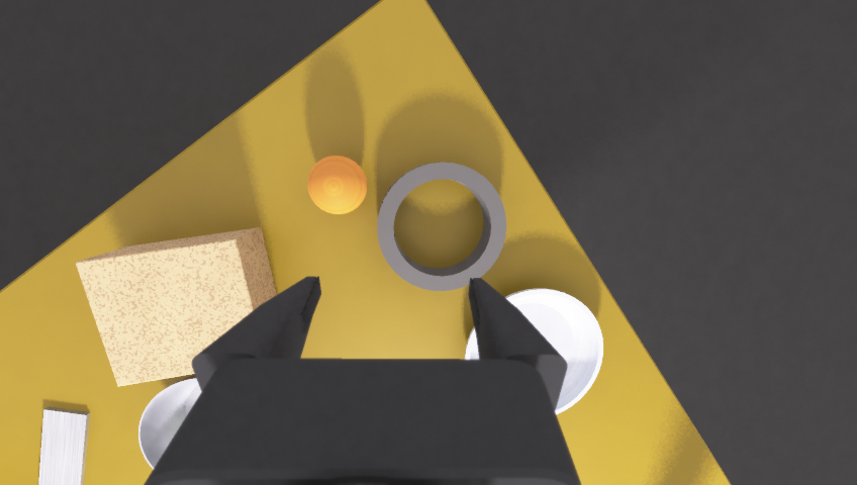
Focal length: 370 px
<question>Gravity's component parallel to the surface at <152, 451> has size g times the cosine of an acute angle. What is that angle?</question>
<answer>13°</answer>
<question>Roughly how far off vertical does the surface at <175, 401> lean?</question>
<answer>36°</answer>
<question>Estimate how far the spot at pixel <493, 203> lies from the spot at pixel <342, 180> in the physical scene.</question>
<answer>115 millimetres</answer>
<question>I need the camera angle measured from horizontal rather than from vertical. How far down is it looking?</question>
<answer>77°</answer>
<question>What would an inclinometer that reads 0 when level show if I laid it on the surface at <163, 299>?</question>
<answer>0°</answer>
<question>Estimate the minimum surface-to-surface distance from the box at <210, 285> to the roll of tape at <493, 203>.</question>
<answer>91 millimetres</answer>
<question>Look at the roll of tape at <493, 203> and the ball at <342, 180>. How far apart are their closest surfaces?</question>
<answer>14 millimetres</answer>
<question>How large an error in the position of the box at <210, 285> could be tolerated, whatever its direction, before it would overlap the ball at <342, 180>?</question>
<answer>51 millimetres</answer>
